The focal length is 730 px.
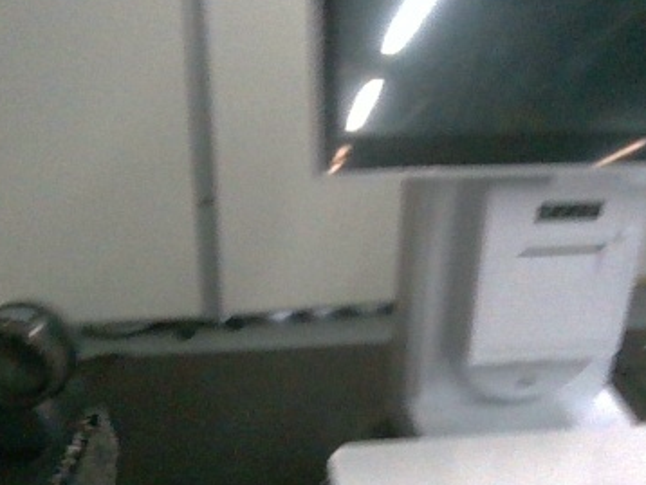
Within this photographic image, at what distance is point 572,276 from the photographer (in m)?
0.532

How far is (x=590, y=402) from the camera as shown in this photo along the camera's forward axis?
612mm

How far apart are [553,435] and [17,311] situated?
44.1 cm

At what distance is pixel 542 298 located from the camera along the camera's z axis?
0.536 meters

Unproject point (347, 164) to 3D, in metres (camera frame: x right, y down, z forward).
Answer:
(0.015, -0.047, 0.445)

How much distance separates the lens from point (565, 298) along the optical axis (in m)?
0.539

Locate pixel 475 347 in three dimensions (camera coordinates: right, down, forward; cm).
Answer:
(11.4, 7.9, 54.2)

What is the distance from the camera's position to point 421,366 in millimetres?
591

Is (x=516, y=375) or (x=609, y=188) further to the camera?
(x=516, y=375)

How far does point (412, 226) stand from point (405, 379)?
13.5cm

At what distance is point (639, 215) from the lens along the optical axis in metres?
0.522

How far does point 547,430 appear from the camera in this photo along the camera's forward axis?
590 millimetres

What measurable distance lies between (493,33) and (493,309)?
0.198 m

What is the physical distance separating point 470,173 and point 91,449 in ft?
1.286

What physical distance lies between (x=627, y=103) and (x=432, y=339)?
226 mm

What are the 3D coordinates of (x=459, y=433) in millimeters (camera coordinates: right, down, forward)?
(111, 157, 586)

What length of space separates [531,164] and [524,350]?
0.532 feet

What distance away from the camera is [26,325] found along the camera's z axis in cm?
60.6

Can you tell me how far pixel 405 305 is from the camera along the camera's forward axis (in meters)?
0.586
